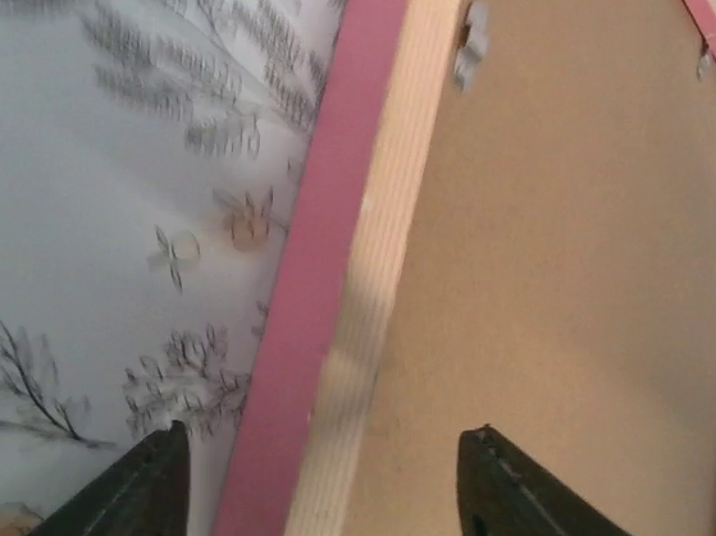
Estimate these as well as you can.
(1) distance from camera to the panel near column 587, row 287? A rough figure will do. Reply in plain English.
Solution: Maybe 19 cm.
(2) distance from camera to the spot at pixel column 402, row 444? A rough figure will do. Reply in plain English.
Solution: Maybe 13 cm.
(3) distance from camera to the spot at pixel column 365, row 140? A rough figure will do. Reply in plain English.
Solution: Maybe 11 cm.
(4) distance from camera to the spot at pixel column 625, row 392? A rough figure will do. Reply in plain English.
Solution: Maybe 22 cm.
(5) distance from camera to the spot at pixel column 555, row 285? A rough figure will do. Reply in plain English.
Solution: Maybe 18 cm.
(6) distance from camera to the spot at pixel column 310, row 534? A rough figure will do. Reply in plain English.
Solution: Maybe 10 cm.
(7) Say the depth of the spot at pixel column 416, row 145. A rough figure will do. Reply in plain English.
Solution: It's roughly 11 cm from the lens.
(8) Estimate the camera's range to the spot at pixel column 299, row 278. A rough figure will do. Reply in plain English.
Solution: Somewhere near 11 cm.
